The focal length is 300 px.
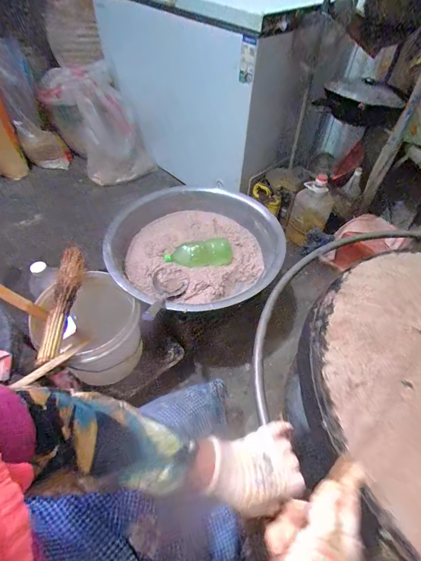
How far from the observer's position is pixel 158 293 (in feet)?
2.877

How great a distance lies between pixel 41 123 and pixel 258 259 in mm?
2282

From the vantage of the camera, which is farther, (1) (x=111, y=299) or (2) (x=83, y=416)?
(1) (x=111, y=299)

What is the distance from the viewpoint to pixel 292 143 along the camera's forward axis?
4.427ft

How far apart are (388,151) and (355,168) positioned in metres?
0.127

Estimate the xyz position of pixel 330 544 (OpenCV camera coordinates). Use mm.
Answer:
(117, 258, 289)

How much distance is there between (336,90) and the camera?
1.166 m

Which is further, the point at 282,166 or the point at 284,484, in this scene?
the point at 282,166

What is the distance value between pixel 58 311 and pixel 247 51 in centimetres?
97.5

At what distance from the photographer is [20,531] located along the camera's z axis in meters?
0.164

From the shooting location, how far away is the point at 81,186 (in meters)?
2.280

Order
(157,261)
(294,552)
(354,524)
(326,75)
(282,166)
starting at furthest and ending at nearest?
(282,166)
(326,75)
(157,261)
(354,524)
(294,552)

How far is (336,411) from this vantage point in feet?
1.514

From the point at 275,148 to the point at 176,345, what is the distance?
101.0cm

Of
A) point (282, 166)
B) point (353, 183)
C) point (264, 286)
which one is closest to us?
point (264, 286)

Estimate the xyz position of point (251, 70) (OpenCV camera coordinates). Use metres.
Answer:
(0.142, -0.723, 1.020)

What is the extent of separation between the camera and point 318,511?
31.4 centimetres

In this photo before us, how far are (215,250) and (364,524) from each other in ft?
2.396

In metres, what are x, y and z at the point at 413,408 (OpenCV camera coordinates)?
(0.318, 0.201, 0.465)

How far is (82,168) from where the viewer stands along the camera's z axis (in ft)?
7.839

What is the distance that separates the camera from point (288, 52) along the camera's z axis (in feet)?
3.367

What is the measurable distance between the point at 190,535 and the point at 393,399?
14.99 inches

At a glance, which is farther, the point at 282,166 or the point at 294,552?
the point at 282,166
